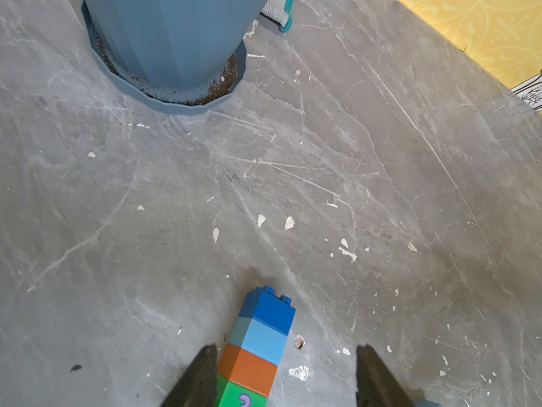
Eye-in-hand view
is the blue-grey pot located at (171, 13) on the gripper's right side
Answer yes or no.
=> No.
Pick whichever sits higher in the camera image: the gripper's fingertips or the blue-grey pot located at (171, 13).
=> The blue-grey pot located at (171, 13).
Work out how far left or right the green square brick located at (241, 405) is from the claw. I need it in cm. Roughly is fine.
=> left by 3
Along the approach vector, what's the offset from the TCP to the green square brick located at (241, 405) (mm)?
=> 47
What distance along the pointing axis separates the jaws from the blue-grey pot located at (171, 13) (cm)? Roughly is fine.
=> 13
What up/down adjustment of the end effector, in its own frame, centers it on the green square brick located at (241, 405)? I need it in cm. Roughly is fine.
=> down by 11
